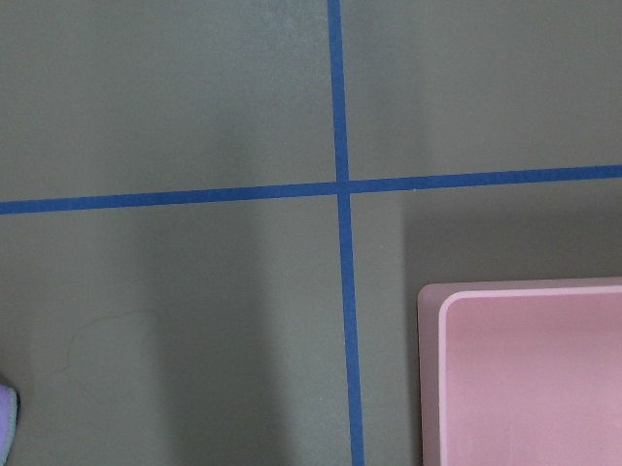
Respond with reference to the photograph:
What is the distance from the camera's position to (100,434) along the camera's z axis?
36.4cm

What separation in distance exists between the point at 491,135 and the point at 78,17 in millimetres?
341

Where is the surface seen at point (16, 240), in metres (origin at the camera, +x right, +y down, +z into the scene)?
(-0.239, 0.007, 0.362)

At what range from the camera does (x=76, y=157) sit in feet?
1.180

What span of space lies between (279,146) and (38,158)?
0.194 metres

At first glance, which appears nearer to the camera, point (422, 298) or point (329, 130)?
point (422, 298)

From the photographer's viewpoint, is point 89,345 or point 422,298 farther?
point 89,345

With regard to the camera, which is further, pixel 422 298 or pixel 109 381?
pixel 109 381

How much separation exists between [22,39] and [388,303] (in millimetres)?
361

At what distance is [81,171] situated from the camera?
360mm

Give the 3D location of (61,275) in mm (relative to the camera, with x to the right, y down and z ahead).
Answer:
(-202, 35, 362)

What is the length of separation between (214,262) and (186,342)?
0.223 ft

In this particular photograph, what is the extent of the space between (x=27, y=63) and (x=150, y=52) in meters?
0.100

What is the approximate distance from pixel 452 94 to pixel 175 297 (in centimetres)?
27.2

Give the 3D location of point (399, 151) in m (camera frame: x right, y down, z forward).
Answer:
(0.069, -0.063, 0.354)

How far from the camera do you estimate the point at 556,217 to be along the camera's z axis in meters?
0.353

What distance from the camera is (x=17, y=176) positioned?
361 mm

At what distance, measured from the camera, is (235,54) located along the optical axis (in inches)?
14.00

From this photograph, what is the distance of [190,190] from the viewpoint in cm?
35.8

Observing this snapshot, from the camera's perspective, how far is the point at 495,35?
1.152 ft

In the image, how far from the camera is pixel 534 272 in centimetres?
35.3
